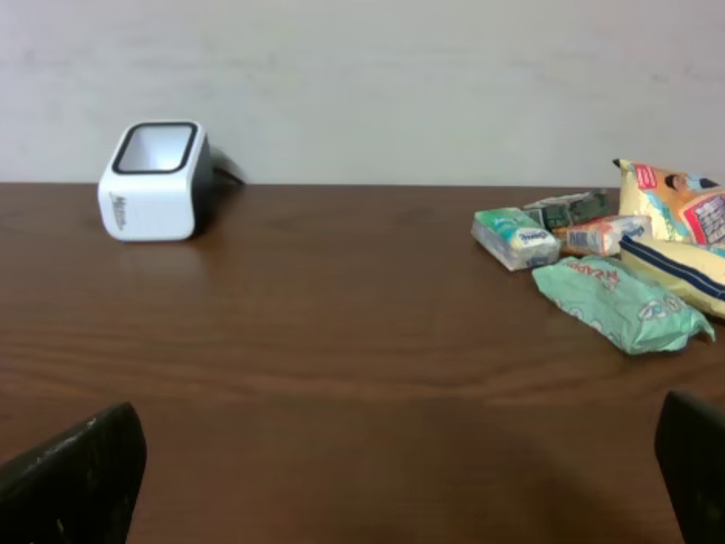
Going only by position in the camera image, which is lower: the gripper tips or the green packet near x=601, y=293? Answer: The gripper tips
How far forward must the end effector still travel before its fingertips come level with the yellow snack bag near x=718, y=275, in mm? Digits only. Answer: 247
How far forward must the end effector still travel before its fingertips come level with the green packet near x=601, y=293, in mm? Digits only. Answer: 255
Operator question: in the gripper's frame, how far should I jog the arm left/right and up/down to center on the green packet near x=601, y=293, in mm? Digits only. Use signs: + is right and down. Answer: +152, +102
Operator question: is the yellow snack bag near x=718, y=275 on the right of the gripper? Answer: Yes
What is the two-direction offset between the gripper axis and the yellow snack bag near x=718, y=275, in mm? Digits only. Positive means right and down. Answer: +229, +83
